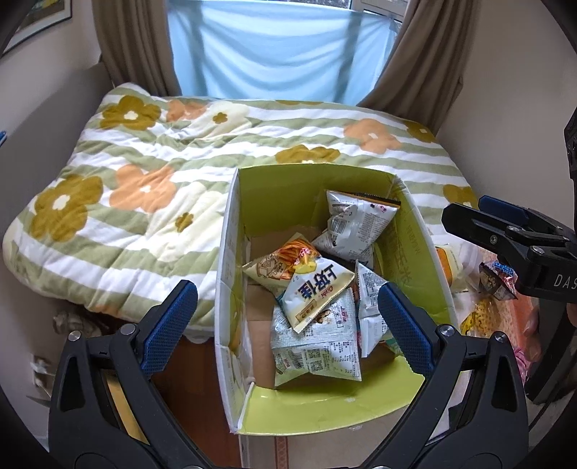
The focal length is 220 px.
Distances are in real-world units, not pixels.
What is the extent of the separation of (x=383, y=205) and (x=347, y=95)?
1.308 m

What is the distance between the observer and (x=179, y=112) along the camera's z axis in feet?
2.931

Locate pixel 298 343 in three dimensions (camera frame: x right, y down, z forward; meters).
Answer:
(0.009, 0.135, 0.220)

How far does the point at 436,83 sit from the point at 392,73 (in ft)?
1.098

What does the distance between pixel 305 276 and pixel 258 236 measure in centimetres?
12.9

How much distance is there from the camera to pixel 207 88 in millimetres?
1177

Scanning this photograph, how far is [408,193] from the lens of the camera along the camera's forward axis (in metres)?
0.294

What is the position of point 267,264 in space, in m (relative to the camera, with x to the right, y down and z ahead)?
(-0.029, 0.057, 0.284)

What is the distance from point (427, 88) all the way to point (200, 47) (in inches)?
55.51

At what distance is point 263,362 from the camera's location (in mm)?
248

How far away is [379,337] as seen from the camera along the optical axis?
0.213 metres

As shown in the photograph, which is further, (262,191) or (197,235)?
(197,235)

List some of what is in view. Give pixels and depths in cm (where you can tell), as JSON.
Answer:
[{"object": "small wrapped snack", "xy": [496, 281]}, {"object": "crinkled silver foil bag", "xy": [355, 224], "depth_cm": 30.2}, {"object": "quilted bedspread", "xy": [152, 188], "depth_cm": 64.4}, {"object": "open cardboard box", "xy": [289, 195], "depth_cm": 32.9}]

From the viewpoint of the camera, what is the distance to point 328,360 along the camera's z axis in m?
0.212

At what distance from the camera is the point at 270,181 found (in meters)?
0.306

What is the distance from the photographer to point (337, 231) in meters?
0.306

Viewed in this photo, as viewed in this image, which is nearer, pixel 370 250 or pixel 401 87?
pixel 370 250

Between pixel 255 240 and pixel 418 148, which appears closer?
pixel 255 240
